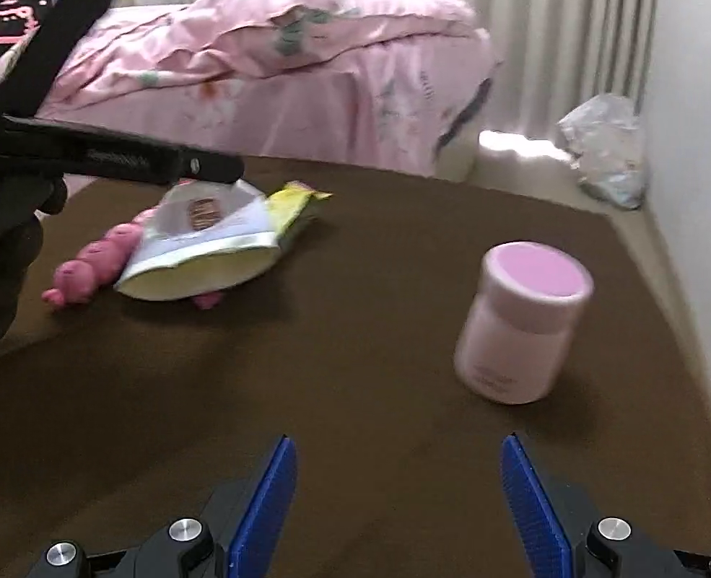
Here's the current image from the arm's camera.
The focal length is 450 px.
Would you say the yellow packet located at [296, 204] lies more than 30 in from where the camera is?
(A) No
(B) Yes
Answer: A
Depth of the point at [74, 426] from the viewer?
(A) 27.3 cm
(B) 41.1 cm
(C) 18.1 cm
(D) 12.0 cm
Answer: C
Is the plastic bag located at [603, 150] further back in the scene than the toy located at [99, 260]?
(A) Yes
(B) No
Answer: A
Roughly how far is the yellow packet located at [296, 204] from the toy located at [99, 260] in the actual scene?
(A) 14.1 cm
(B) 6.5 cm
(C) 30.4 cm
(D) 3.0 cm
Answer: A
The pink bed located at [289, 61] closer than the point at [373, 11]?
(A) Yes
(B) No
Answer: A
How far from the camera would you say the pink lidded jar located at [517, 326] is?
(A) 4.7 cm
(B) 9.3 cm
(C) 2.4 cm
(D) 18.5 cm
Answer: D
